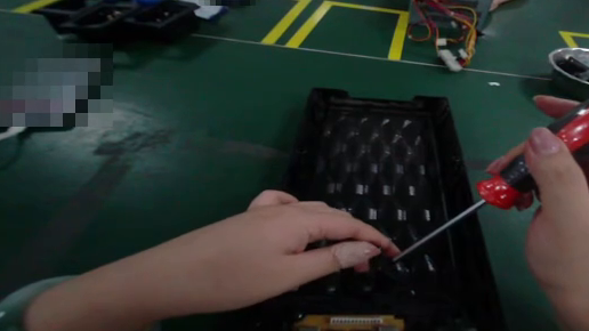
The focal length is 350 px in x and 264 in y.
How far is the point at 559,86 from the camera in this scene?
482 mm

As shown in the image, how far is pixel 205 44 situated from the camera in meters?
0.64

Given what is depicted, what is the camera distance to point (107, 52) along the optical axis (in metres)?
0.61

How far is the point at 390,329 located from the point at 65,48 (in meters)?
0.66

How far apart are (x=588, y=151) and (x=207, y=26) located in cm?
69.5

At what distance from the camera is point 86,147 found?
0.46m

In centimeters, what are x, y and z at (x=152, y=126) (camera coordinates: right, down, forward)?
(-15.4, -6.1, 47.9)

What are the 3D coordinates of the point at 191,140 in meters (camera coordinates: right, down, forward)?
(-0.108, -0.038, 0.453)

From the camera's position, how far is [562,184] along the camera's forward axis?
13.5cm

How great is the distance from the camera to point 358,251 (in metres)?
0.24

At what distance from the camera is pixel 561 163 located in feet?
0.44

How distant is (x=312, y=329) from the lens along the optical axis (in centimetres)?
25.3

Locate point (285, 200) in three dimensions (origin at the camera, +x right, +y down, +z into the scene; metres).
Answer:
(-0.004, 0.036, 0.290)

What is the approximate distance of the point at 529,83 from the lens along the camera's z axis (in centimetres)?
49.6
